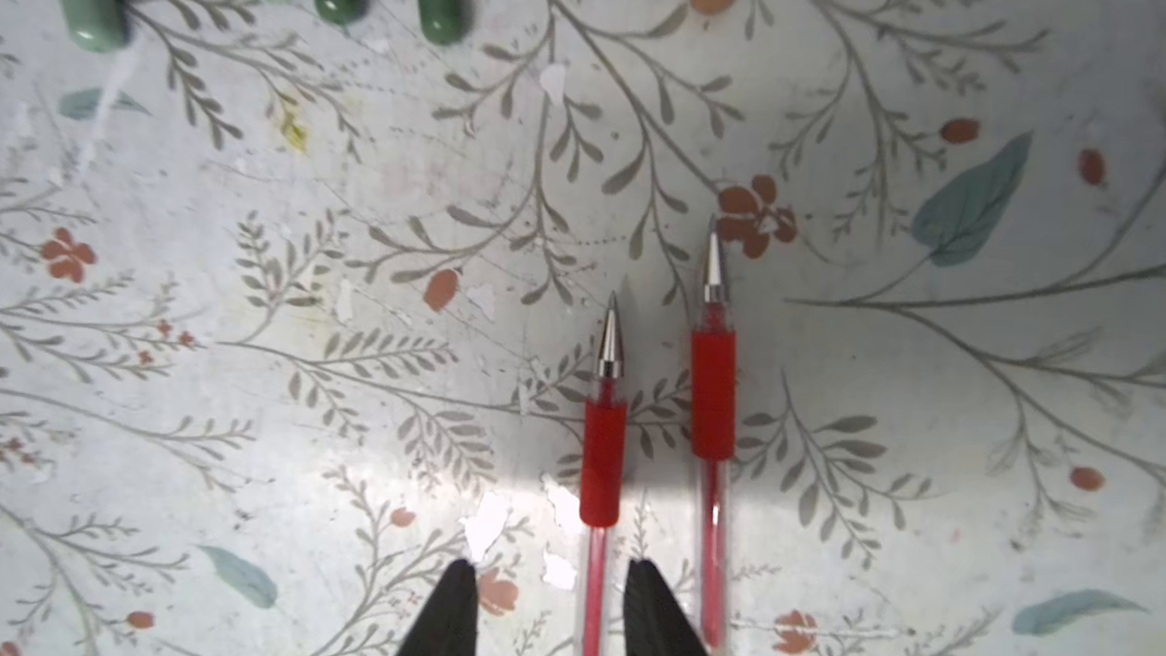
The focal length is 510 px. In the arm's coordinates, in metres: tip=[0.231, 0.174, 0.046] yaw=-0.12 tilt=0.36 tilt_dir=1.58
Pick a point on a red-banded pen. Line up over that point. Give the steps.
Red-banded pen: at (600, 455)
Where the gripper would land: (569, 488)
Error right in the image ≈ 0.008 m
Error up in the image ≈ 0.012 m
Image right, in the arm's axes = (cos(yaw), sin(yaw)) = (cos(-0.12), sin(-0.12)) = (0.993, -0.120)
Image up, in the arm's axes = (-sin(yaw), cos(yaw)) = (0.120, 0.993)
Move = error right × image right + error up × image up = 0.008 × (0.993, -0.120) + 0.012 × (0.120, 0.993) = (0.009, 0.011) m
New position = tip + move = (0.231, 0.174) + (0.009, 0.011) = (0.240, 0.185) m
Distance to move = √(0.009² + 0.011²) = 0.014 m
Lined up to begin with (within 0.02 m)? 0.014 < 0.02, so yes
